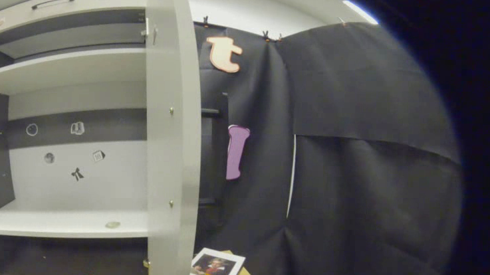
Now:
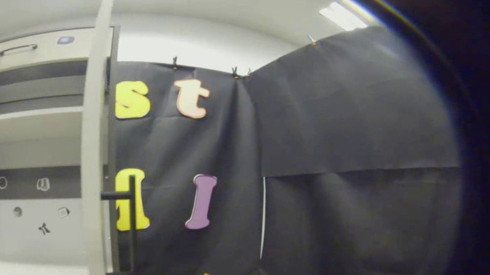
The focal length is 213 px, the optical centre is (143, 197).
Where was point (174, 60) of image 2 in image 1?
[205, 19]
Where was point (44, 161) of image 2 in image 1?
[79, 106]
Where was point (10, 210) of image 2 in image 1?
[41, 157]
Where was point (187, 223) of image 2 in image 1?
[220, 173]
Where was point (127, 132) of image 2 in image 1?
hidden
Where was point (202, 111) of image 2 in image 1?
[235, 67]
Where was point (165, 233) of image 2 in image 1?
hidden
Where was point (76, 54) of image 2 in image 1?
[117, 4]
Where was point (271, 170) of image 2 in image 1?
[302, 129]
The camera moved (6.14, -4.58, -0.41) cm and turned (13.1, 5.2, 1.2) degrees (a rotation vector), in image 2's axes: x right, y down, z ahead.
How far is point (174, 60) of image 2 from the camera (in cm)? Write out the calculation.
Match in image 1: (205, 19)
Lens distortion: too large to triangulate
Estimated depth: about 94.0 cm
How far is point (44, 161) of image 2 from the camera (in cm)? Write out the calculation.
Match in image 1: (79, 106)
Lens distortion: too large to triangulate
Estimated depth: about 64.5 cm
